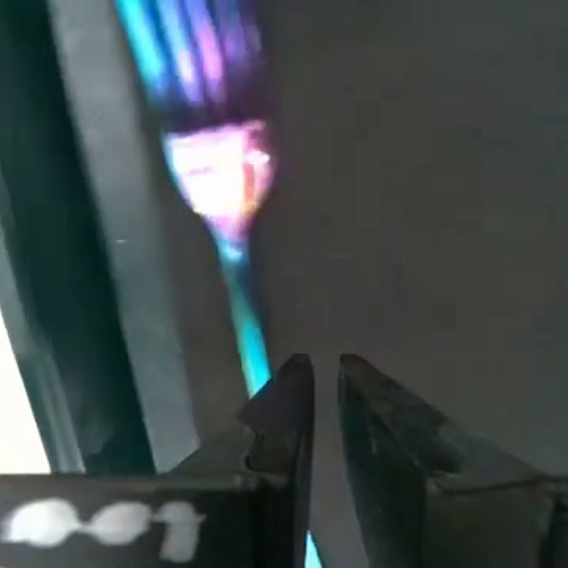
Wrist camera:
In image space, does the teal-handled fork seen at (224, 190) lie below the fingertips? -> nope
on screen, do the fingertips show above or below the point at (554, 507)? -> above
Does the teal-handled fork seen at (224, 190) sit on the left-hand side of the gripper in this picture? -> yep
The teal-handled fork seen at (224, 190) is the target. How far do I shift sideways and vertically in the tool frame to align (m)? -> 0.025 to the left, 0.035 up
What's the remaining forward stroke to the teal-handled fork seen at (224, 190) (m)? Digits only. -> 0.031
